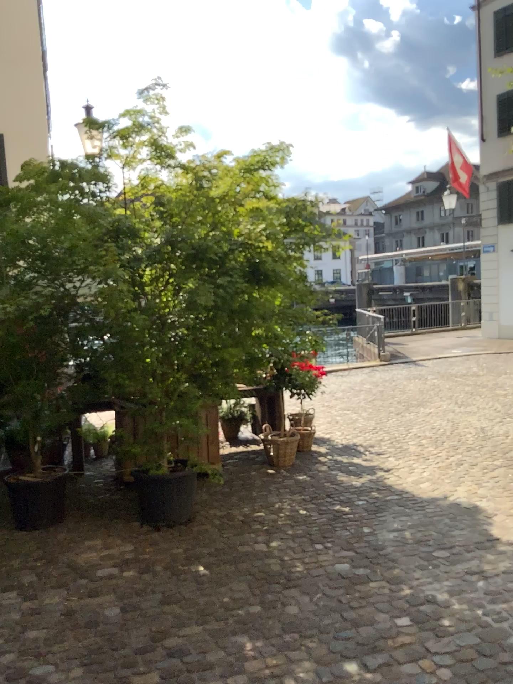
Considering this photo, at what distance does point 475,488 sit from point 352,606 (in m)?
2.25

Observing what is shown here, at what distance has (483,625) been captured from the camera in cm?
271

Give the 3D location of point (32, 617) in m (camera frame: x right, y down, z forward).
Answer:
(-1.17, 1.44, 2.96)

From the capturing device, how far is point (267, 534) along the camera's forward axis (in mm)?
3994

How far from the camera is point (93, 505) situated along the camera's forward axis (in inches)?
191

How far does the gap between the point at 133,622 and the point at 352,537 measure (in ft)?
5.31

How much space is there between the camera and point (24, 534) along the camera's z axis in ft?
13.8

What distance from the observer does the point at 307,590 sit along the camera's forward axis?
10.3 ft

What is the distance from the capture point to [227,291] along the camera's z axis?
155 inches

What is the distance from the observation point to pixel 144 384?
4.23 meters

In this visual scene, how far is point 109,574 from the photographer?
345 centimetres

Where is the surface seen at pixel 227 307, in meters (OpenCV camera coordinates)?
(-0.22, -0.23, 4.03)

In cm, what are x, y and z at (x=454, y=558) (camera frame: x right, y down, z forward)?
(119, 133, 345)

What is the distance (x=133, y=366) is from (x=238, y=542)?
143cm

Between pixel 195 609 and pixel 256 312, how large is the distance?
1.97 metres

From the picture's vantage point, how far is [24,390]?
422cm

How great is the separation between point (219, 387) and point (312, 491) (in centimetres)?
133
